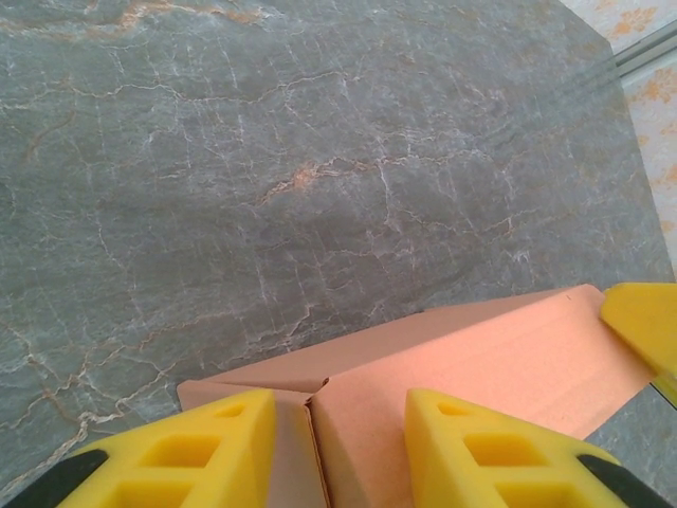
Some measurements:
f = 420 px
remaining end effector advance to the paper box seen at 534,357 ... 3.8 centimetres
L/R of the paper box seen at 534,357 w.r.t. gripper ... Right
